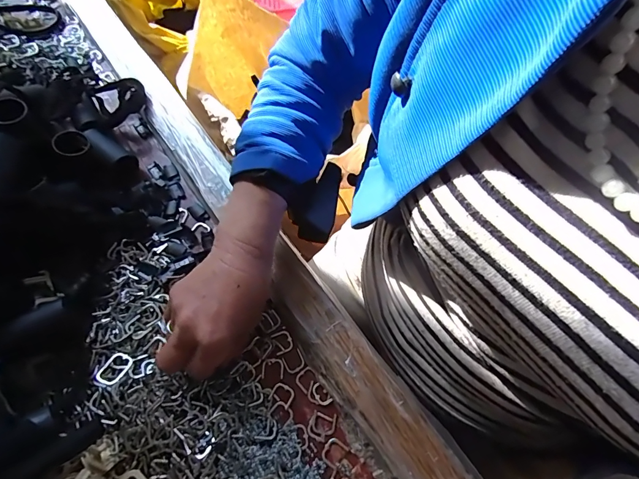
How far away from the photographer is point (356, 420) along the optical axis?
11.35 inches

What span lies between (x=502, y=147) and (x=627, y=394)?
0.114m

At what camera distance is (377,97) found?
235mm

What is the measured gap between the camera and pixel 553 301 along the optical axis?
16.3 cm

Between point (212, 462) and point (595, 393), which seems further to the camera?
point (212, 462)

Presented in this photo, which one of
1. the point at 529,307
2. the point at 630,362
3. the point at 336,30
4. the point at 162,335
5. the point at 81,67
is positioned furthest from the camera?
the point at 81,67

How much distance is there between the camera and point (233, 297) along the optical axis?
0.871 feet

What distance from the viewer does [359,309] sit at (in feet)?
1.452

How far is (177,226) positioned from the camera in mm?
369

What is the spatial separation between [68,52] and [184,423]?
49.6 cm

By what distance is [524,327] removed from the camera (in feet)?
0.584

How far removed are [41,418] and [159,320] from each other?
10.1 cm

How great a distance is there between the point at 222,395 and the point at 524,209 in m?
0.259

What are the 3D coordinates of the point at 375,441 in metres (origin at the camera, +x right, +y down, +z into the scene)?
(0.042, 0.154, 0.280)

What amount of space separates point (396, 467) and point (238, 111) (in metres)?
0.769

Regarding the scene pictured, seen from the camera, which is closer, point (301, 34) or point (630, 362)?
point (630, 362)

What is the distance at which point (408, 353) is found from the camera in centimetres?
33.3

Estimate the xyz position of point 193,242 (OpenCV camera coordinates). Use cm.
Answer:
(-12.6, 0.3, 36.6)

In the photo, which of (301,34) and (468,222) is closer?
(468,222)

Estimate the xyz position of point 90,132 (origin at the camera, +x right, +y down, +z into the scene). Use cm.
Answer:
(-24.9, -11.6, 39.5)

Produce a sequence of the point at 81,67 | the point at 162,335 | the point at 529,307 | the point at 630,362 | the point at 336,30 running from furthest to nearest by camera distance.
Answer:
1. the point at 81,67
2. the point at 162,335
3. the point at 336,30
4. the point at 529,307
5. the point at 630,362

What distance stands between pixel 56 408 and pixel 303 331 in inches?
7.80

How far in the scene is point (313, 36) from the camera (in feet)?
0.900
